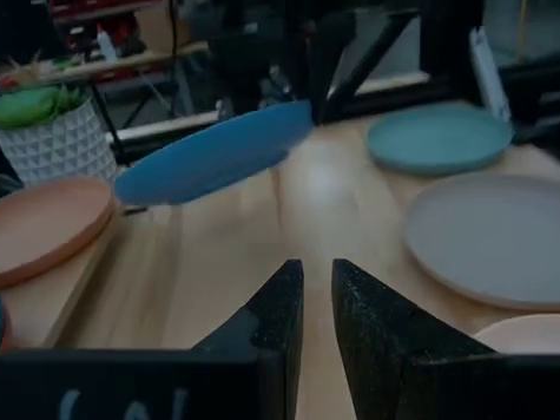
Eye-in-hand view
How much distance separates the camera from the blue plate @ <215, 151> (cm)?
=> About 26.6 centimetres from the camera.
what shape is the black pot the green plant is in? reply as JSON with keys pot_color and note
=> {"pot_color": "white or light grey", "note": "The pot isn't black; it's a pale one with a raised geometric pattern."}
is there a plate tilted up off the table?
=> Yes, a blue plate is being held at an angle above the table.
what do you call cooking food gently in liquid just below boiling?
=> Simmering
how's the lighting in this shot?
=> It's quite dim, with the whole scene looking dark and muted.
